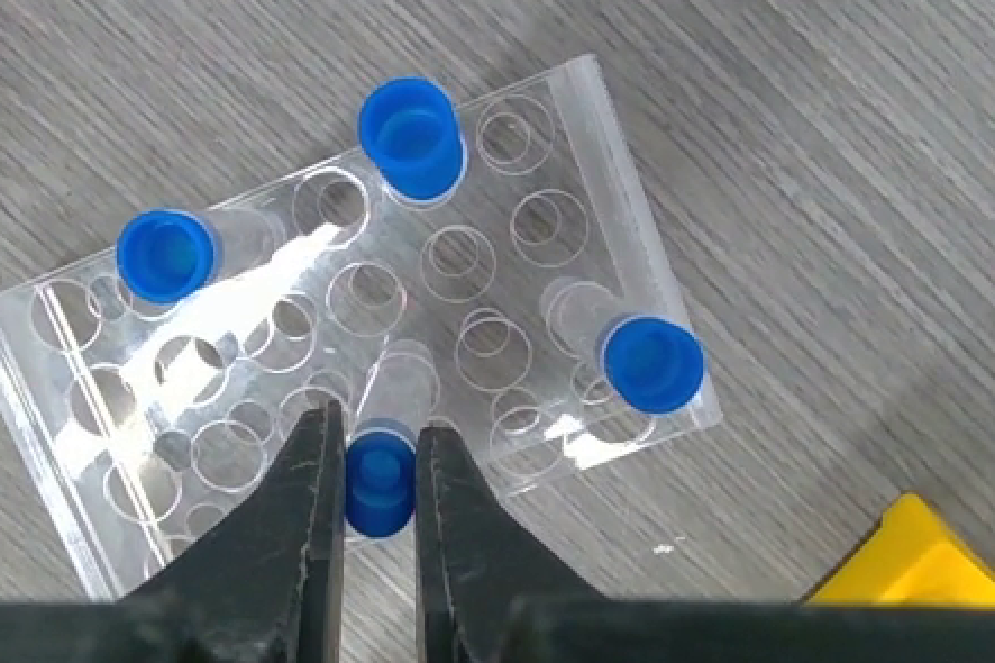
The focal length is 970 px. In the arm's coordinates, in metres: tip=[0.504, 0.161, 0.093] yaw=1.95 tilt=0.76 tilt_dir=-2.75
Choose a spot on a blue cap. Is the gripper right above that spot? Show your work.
Blue cap: pixel (407, 135)
Spot straight below the gripper: (393, 374)
Gap right in the picture ≈ 0.004 m
Gap up in the picture ≈ 0.045 m
Picture right, in the arm's axes = (cos(yaw), sin(yaw)) = (cos(1.95), sin(1.95)) = (-0.370, 0.929)
Picture up, in the arm's axes = (-sin(yaw), cos(yaw)) = (-0.929, -0.370)
Move = gap right × picture right + gap up × picture up = 0.004 × (-0.370, 0.929) + 0.045 × (-0.929, -0.370) = (-0.043, -0.013) m
Goal = tip + move = (0.504, 0.161) + (-0.043, -0.013) = (0.461, 0.148) m
Length of the move = √((-0.043)² + (-0.013)²) = 0.045 m
Lined up (within 0.02 m)? 0.045 ≥ 0.02, so no
